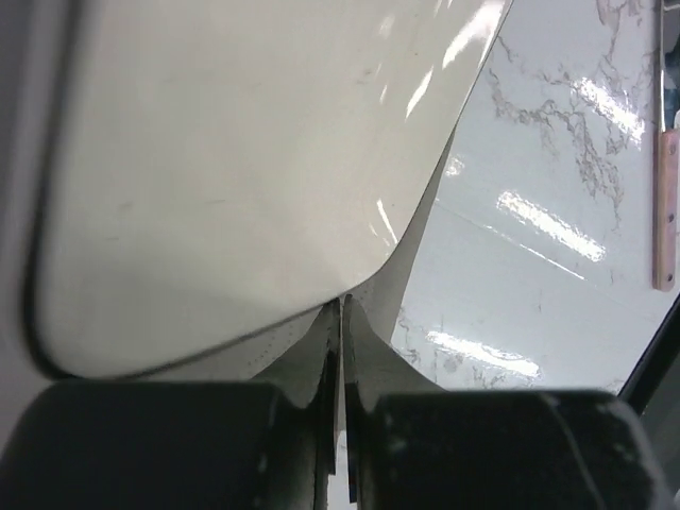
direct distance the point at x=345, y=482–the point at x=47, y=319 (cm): 16.5
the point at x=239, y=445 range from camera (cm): 3.2
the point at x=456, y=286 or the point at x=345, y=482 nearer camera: point at x=345, y=482
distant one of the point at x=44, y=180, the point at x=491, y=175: point at x=491, y=175
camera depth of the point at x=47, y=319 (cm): 17.5
